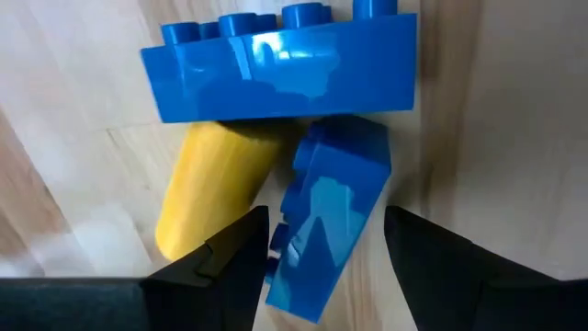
Name the side of the yellow cylinder near (211, 184) where the blue sloped block near (331, 229) isn't, right or left.
left
If the image is read out row by row starting from the top, is the yellow cylinder near (211, 184) reached after the blue studded brick near (286, 63)?
yes
If a text caption were centered exactly between the yellow cylinder near (211, 184) and the blue sloped block near (331, 229), on which side of the caption would the blue sloped block near (331, 229) be: left or right?
right
